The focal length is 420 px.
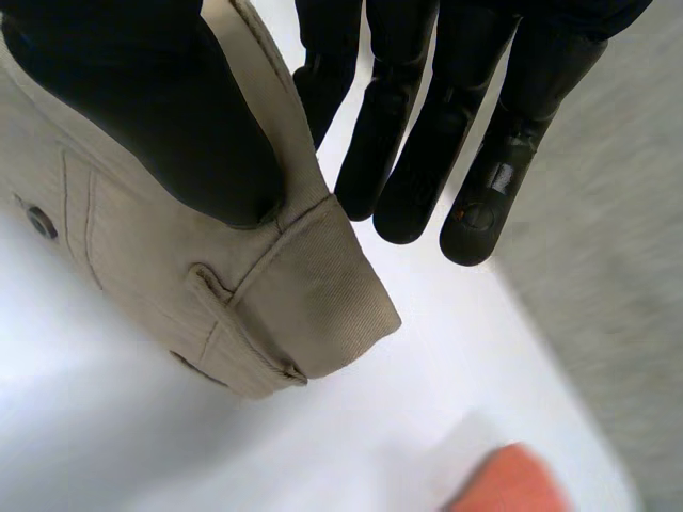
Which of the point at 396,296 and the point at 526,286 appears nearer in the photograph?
the point at 396,296

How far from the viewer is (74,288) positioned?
0.953 feet

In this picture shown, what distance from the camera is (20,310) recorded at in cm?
26.4

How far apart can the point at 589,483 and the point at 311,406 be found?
50.4cm

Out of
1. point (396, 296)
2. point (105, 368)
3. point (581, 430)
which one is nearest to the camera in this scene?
point (105, 368)

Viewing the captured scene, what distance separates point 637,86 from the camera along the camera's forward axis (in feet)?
1.841

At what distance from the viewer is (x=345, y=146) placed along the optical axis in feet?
2.102

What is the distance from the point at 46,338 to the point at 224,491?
0.155m

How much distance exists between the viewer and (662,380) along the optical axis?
1.925ft

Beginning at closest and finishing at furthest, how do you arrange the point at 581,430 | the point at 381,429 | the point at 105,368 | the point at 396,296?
1. the point at 105,368
2. the point at 381,429
3. the point at 396,296
4. the point at 581,430

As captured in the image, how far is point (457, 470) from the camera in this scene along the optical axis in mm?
440

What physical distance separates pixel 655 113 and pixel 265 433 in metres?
0.621

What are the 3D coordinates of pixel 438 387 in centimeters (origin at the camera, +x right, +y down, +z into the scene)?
(11.7, 15.8, 49.1)

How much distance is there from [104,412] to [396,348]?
0.997 feet

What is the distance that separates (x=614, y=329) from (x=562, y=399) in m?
0.144

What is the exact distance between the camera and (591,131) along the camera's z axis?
1.972 ft

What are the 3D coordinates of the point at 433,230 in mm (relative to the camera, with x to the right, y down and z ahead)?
(157, -35, 690)

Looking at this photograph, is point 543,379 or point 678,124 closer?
point 678,124

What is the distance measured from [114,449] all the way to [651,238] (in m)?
0.667

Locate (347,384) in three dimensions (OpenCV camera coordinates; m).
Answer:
(0.009, 0.127, 0.405)

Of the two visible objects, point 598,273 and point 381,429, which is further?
point 598,273

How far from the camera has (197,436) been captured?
0.293 m

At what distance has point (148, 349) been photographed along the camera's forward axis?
30.4cm
